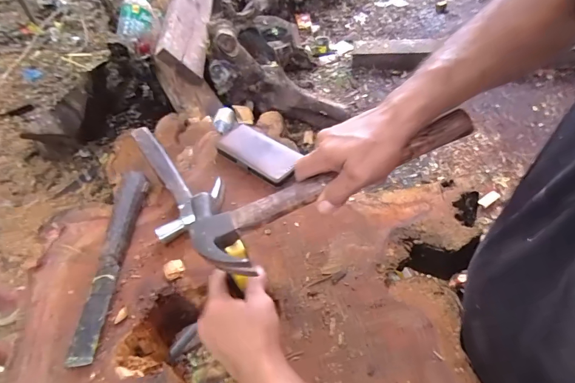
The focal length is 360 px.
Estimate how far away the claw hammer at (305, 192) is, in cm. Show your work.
Edges: (189, 228), (471, 133)
True size across the view ≈ 32.8 cm
Apparent size = sqrt((471 - 189)^2 + (228 - 133)^2) = 298 px
Distance = focal length * true size / apparent size = 360 * 32.8 / 298 = 39.6 cm
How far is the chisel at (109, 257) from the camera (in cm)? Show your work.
Edges: (138, 172), (75, 368)
True size across the view ≈ 30.9 cm
Apparent size = sqrt((138 - 75)^2 + (368 - 172)^2) = 206 px
Distance = focal length * true size / apparent size = 360 * 30.9 / 206 = 54.0 cm
